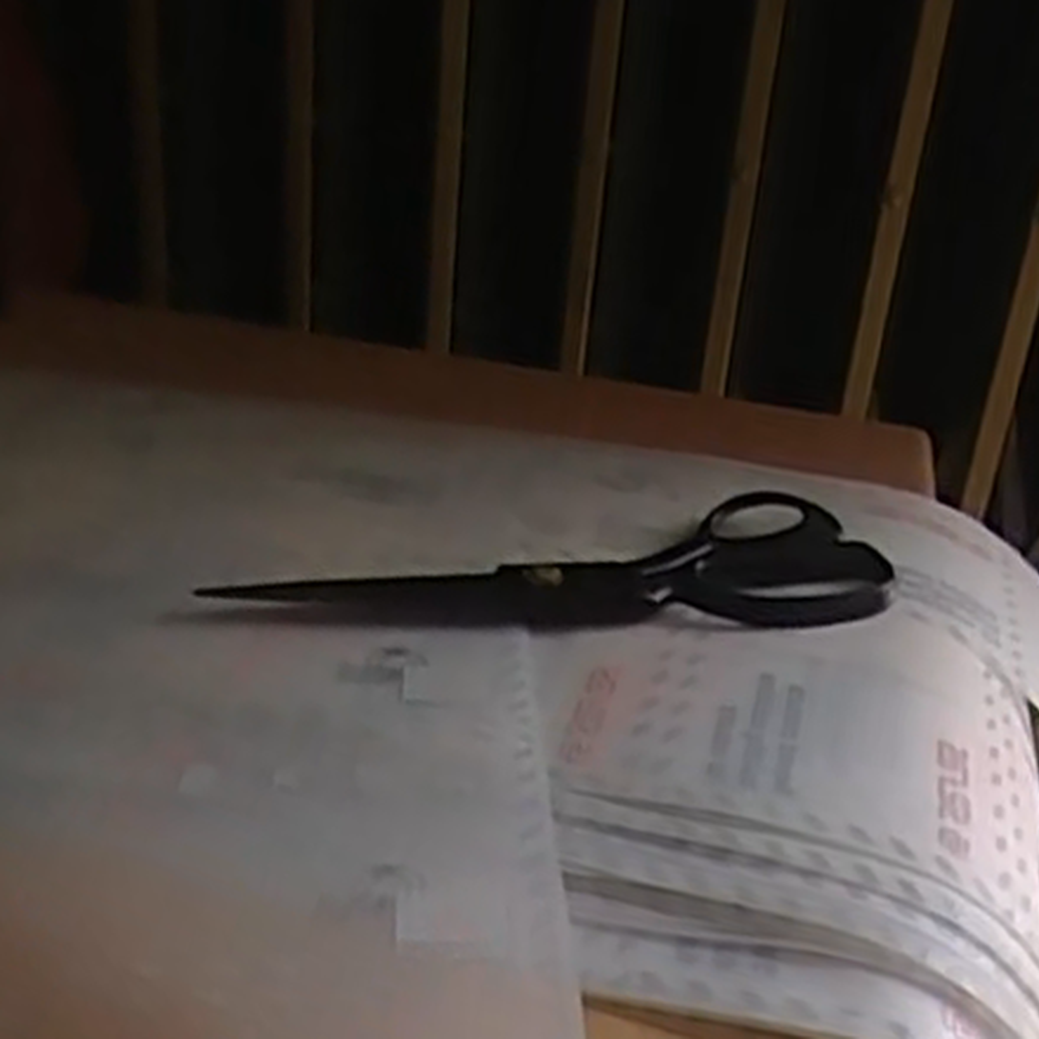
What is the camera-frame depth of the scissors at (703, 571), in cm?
48.8
